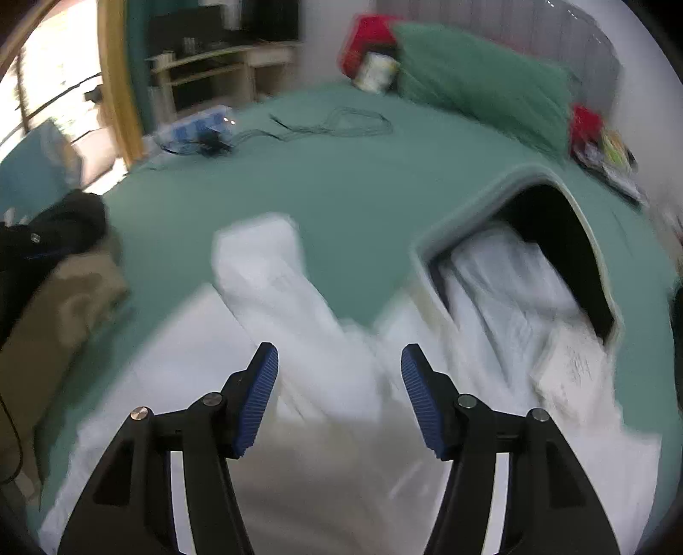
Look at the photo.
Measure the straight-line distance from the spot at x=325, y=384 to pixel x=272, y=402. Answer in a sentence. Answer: In the real scene, the spot at x=325, y=384 and pixel x=272, y=402 are separated by 1.4 inches, point to point.
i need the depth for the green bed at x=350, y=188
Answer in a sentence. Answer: The scene depth at the green bed at x=350, y=188 is 12.9 inches.
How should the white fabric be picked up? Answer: Pinch a fold and lift gently.
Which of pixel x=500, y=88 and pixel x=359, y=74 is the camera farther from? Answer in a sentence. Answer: Looking at pixel x=500, y=88 and pixel x=359, y=74, the one further back is pixel x=359, y=74.
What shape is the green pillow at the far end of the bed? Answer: The green pillow is roughly rectangular.
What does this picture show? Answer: A gripper with two black fingers is held over white fabric on a green-covered bed, with pillows, a dark cable and a small table farther back.
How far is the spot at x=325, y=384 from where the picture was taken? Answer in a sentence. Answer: The estimated depth of the spot at x=325, y=384 from the camera is 6.4 inches.
